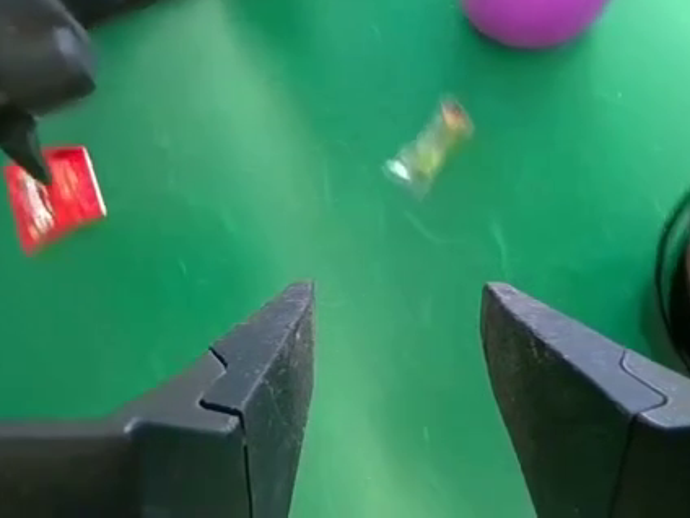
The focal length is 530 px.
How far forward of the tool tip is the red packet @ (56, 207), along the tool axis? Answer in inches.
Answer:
about 12.2 inches
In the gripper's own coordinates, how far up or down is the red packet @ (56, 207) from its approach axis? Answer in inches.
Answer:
down by 3.3 inches
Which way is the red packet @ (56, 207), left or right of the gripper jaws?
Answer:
left
